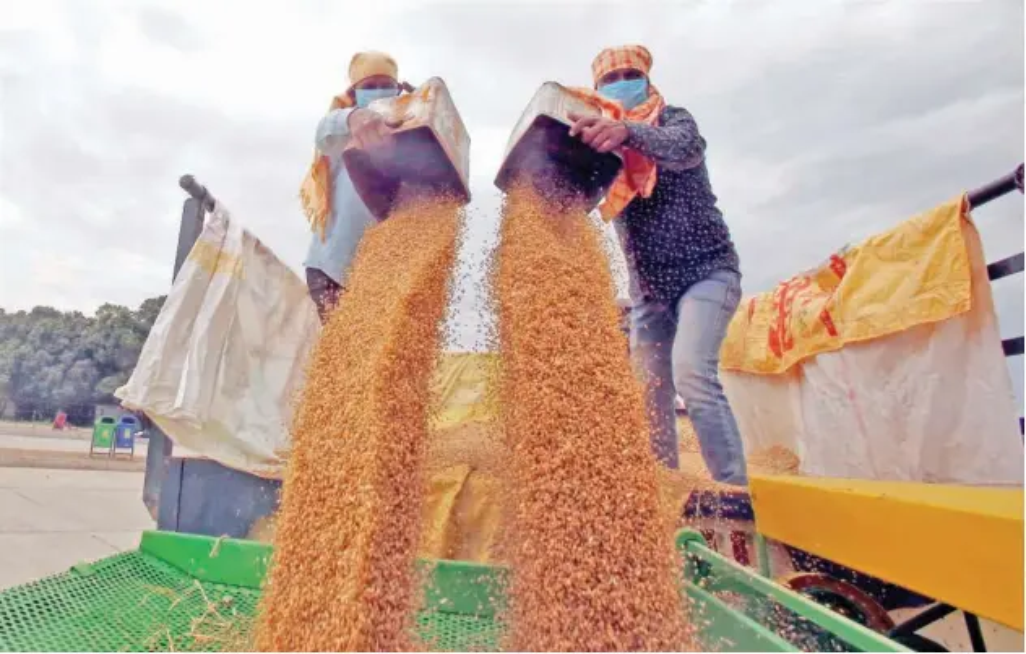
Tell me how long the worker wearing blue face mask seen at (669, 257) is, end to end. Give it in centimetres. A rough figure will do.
154 centimeters.
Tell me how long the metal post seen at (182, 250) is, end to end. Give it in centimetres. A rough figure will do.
120 centimeters.
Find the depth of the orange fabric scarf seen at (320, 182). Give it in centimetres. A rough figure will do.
279 centimeters.
